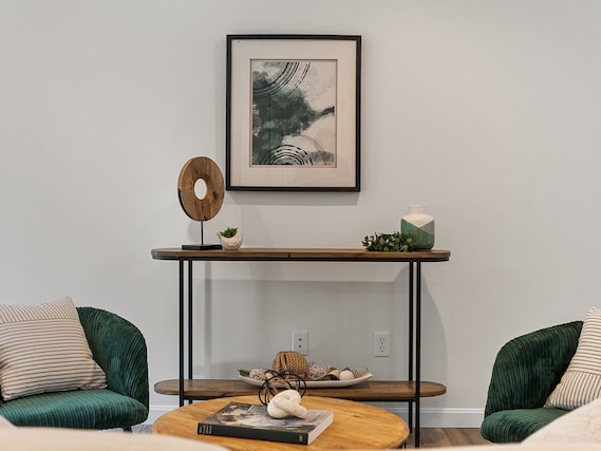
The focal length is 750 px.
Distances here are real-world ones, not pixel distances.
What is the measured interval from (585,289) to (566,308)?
0.13 m

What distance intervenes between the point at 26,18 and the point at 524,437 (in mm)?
2970

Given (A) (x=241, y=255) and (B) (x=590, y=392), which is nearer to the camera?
(B) (x=590, y=392)

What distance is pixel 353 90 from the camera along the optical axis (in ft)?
12.1

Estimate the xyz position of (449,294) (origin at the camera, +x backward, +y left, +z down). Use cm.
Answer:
(-369, -73, 34)

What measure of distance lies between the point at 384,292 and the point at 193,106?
1318 millimetres

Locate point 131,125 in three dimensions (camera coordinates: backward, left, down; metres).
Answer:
(-3.70, 0.84, -0.50)

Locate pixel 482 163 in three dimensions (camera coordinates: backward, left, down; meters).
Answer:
(-3.69, -0.89, -0.31)

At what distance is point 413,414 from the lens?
3656mm

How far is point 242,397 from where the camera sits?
2.57 m

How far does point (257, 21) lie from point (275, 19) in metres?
0.09

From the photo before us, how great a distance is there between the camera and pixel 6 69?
3688 mm

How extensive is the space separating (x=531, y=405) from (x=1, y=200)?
2.63 m

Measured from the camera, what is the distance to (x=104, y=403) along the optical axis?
2.63 meters

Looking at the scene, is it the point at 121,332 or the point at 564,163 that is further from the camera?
the point at 564,163

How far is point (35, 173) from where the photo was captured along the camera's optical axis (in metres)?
3.69

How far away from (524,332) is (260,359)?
1.31m

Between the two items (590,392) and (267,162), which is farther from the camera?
(267,162)

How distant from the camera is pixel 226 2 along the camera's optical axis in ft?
12.1

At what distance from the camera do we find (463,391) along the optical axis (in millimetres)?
3708

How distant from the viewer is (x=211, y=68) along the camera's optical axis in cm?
370
